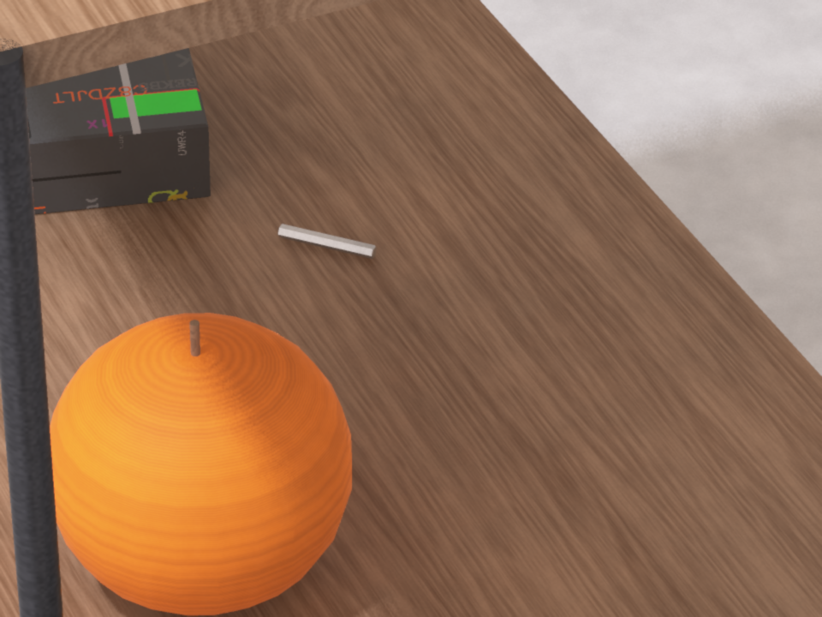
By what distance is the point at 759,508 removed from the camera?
0.908 metres

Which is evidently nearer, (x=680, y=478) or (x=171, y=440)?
(x=171, y=440)

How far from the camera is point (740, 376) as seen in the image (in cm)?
95.4

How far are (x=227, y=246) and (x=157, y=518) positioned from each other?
19.1 cm

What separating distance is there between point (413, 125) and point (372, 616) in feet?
0.761

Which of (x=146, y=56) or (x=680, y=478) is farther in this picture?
(x=680, y=478)

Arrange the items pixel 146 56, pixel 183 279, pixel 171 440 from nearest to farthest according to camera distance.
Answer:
pixel 146 56 → pixel 171 440 → pixel 183 279

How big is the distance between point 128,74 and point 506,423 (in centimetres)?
18.2

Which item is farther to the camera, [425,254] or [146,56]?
[425,254]

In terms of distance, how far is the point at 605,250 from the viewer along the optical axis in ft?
3.286

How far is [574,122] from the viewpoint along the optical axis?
1.056m

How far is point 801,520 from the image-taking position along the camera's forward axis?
0.904 m

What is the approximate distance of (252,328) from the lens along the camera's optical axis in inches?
33.65

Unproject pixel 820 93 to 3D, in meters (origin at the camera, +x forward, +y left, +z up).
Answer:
(1.577, -0.200, 0.105)

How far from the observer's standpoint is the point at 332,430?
84.5 centimetres

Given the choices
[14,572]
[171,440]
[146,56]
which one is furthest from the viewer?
[14,572]

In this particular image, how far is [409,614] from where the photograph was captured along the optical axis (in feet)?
2.859

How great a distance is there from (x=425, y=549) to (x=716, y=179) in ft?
2.149

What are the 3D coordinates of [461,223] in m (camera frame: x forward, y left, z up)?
(1.012, -0.016, 0.027)

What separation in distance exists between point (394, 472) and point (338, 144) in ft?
0.533

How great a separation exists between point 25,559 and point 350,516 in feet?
0.821

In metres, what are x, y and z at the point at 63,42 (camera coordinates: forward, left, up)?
(0.594, 0.064, 0.049)

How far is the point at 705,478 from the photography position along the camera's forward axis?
917 millimetres
